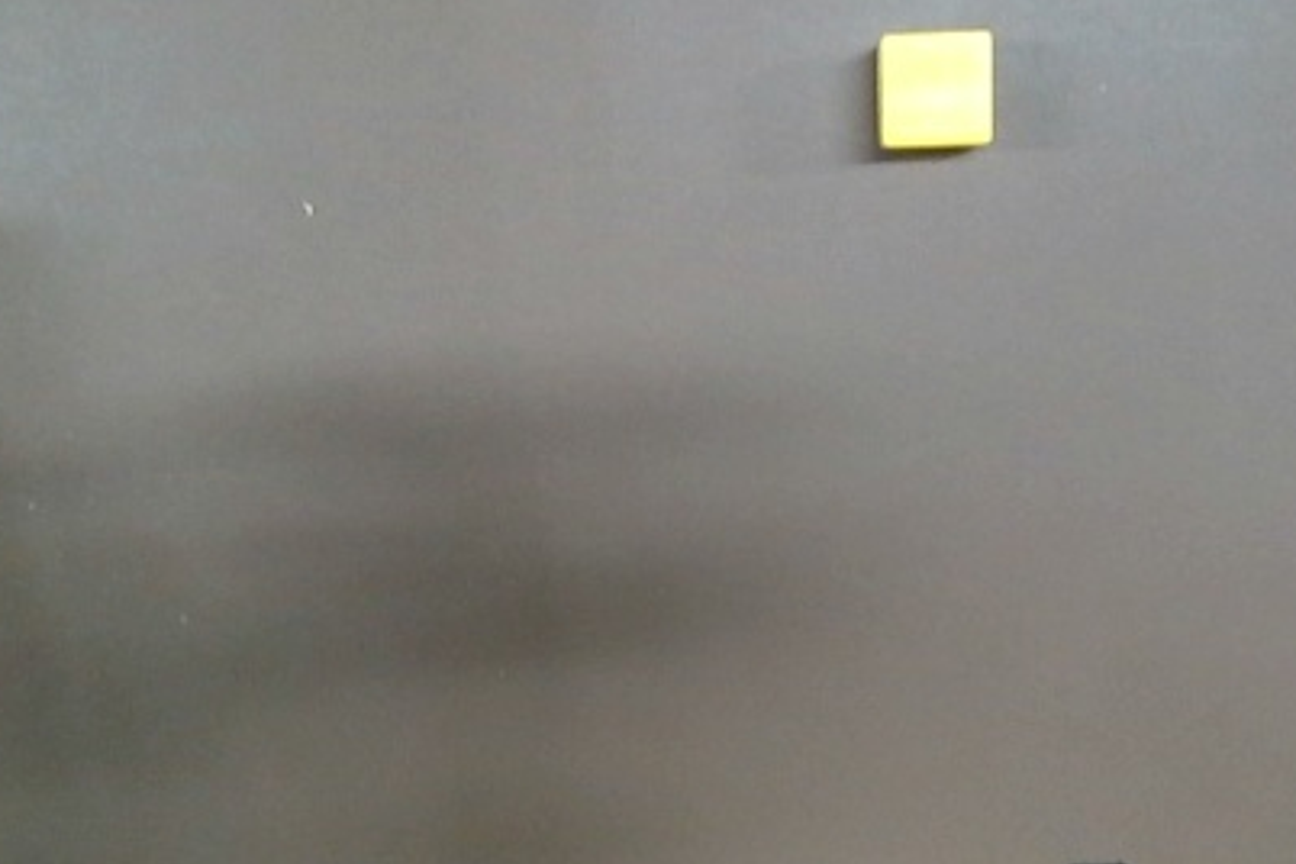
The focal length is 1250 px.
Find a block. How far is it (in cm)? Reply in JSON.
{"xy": [930, 75], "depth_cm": 56.1}
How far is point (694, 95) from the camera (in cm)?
61.1
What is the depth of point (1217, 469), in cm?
63.9
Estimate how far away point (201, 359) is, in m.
0.649
